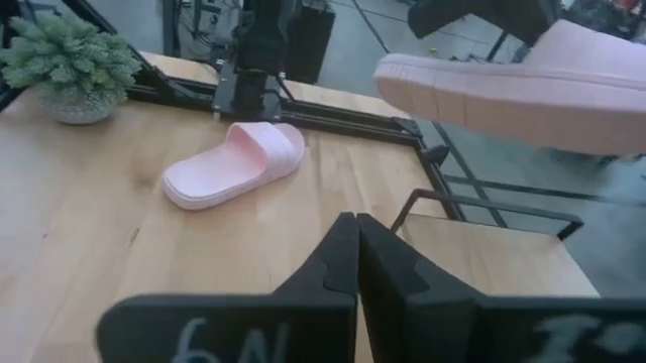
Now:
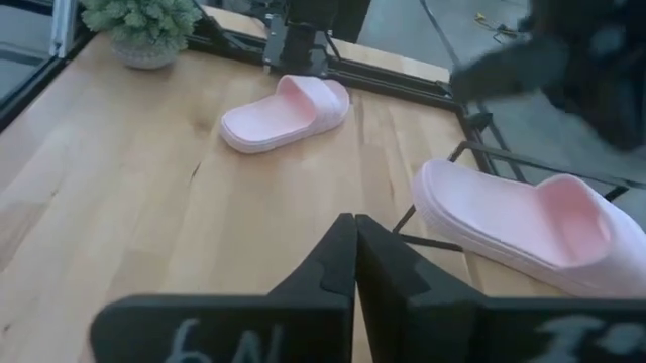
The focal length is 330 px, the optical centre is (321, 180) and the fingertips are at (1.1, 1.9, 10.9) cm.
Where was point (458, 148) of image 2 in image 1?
[412, 195]
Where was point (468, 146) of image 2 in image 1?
[421, 195]
